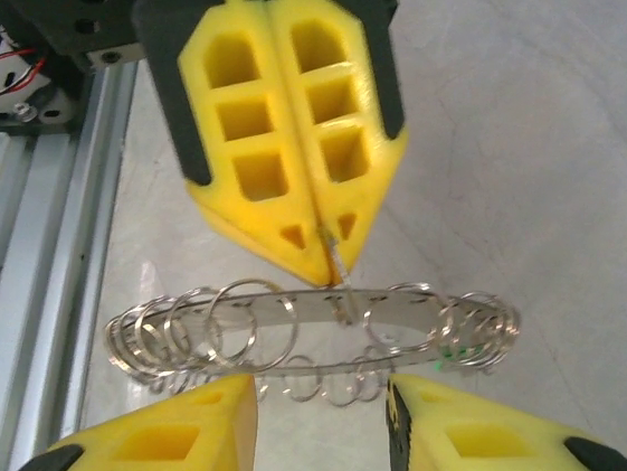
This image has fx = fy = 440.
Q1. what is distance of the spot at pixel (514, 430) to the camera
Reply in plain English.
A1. Looks like 6.7 cm.

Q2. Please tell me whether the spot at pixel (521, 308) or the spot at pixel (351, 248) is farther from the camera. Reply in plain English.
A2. My answer is the spot at pixel (521, 308).

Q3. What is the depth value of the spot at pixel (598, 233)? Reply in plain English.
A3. Roughly 27.6 cm.

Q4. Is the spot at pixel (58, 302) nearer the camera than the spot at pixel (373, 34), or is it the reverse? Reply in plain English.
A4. It looks like the spot at pixel (373, 34) is nearer.

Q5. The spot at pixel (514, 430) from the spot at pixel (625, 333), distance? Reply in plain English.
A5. Roughly 23.4 cm.

